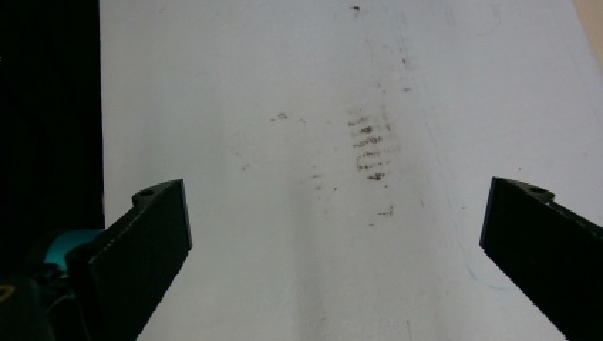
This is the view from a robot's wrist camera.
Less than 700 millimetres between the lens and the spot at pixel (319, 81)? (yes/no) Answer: Yes
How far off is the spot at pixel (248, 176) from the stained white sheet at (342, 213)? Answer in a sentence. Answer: The straight-line distance between the stained white sheet at (342, 213) and the spot at pixel (248, 176) is 89 millimetres.
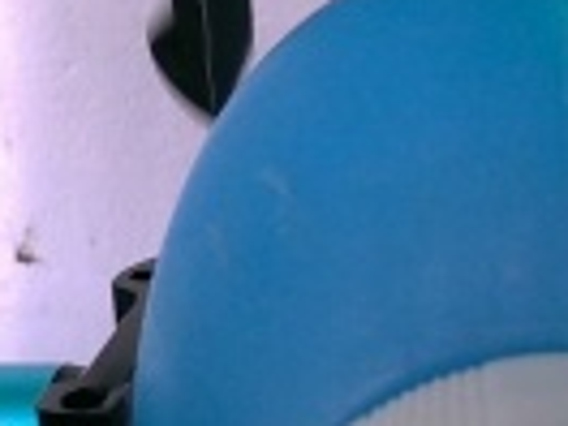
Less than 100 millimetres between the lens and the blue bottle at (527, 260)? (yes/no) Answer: Yes
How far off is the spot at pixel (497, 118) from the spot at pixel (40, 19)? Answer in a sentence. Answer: The straight-line distance between the spot at pixel (40, 19) and the spot at pixel (497, 118) is 264 millimetres.
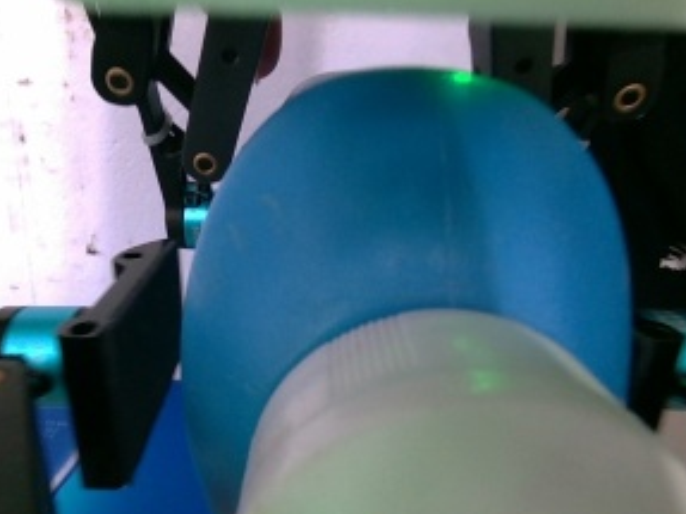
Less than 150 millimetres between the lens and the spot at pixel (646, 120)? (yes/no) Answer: No
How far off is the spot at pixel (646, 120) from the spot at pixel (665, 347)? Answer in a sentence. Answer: The straight-line distance between the spot at pixel (665, 347) and the spot at pixel (646, 120) is 308 millimetres.
